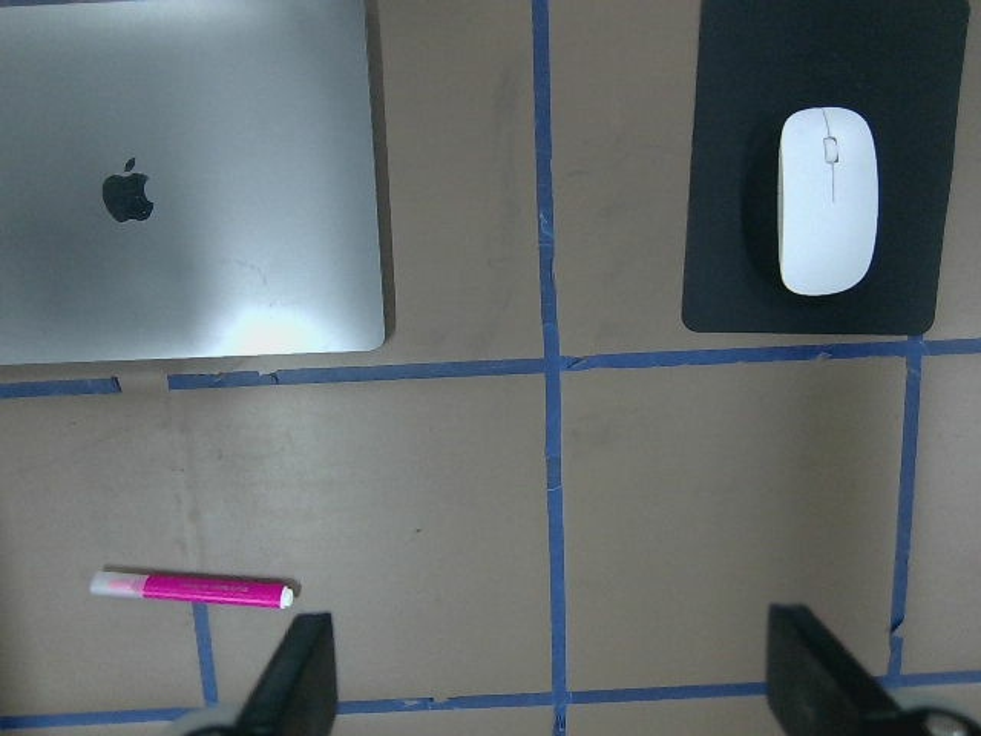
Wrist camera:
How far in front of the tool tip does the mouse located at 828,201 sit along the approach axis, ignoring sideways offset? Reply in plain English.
Something like 27.9 centimeters.
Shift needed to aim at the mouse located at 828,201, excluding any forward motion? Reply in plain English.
Approximately 18.6 centimeters to the right and 12.7 centimeters up.
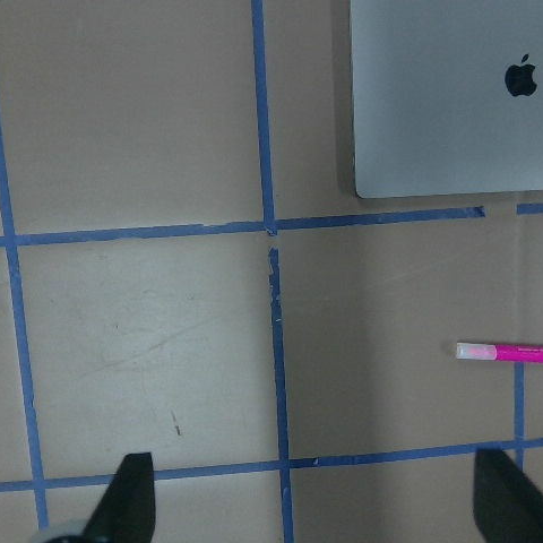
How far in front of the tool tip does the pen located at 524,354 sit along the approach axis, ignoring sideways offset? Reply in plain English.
Something like 35.4 centimeters.
